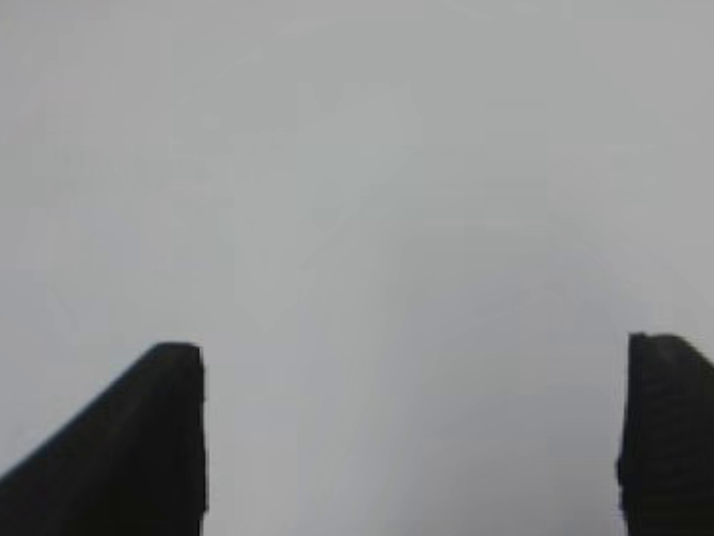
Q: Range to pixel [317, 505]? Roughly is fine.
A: Approximately 35 centimeters.
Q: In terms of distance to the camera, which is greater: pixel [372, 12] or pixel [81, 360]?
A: That would be pixel [372, 12].
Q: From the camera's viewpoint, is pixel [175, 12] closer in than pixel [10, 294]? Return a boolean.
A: false
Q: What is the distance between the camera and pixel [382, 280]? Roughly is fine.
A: The depth is 40 centimeters.
